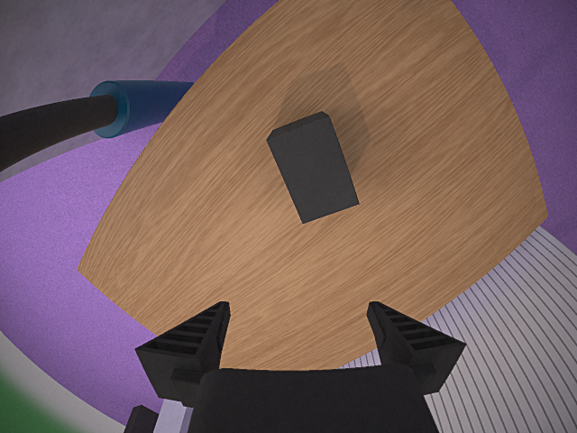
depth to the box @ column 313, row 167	28.9 centimeters
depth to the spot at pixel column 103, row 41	42.6 centimeters
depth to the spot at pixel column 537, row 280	40.1 centimeters
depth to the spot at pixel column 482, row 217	39.9 centimeters
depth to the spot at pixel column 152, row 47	63.8 centimeters
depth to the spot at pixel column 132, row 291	49.5 centimeters
